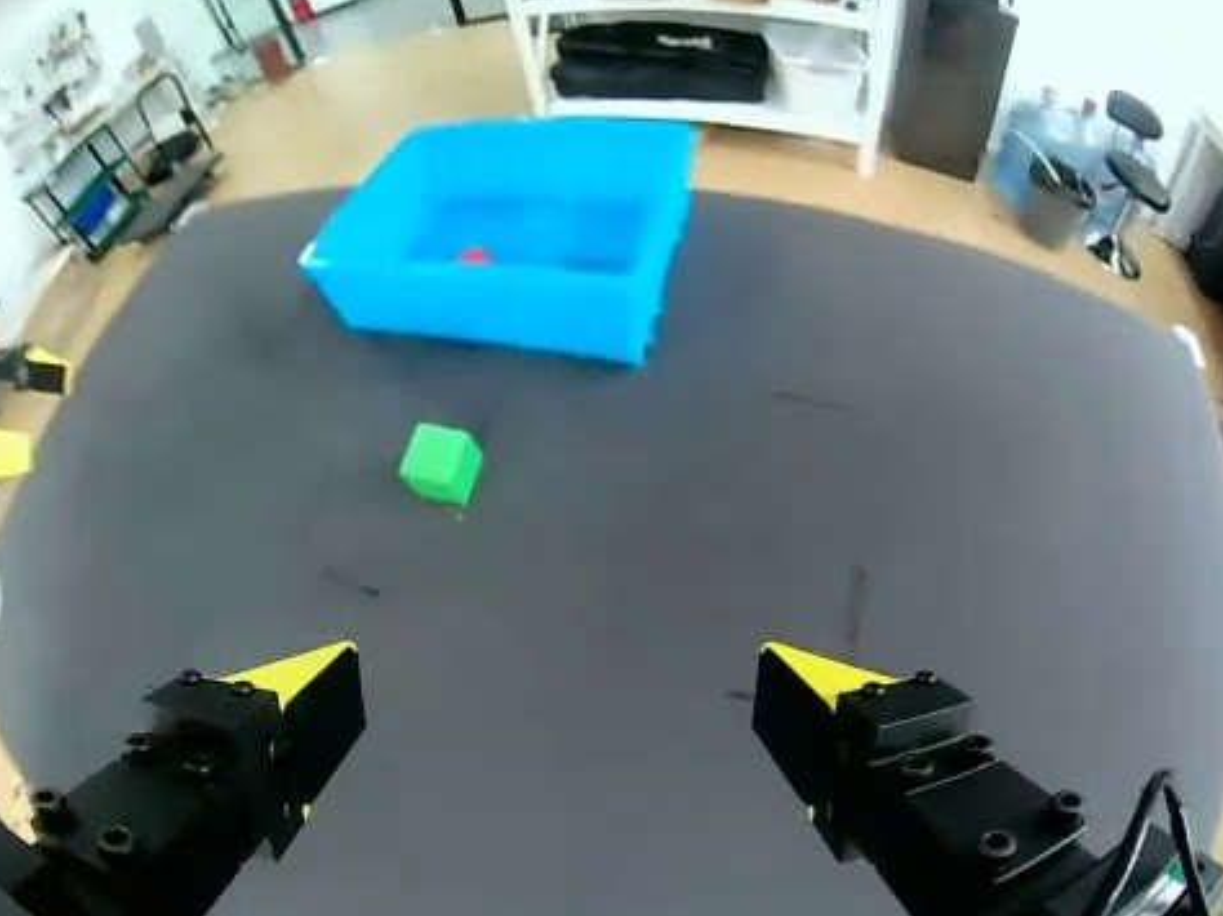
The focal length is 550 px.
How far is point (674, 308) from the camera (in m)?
0.33
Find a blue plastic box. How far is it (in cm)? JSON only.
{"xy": [530, 236], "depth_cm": 37.9}
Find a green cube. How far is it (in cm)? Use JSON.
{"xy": [442, 455], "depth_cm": 27.3}
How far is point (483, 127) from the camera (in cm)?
34.8
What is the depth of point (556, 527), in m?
0.28
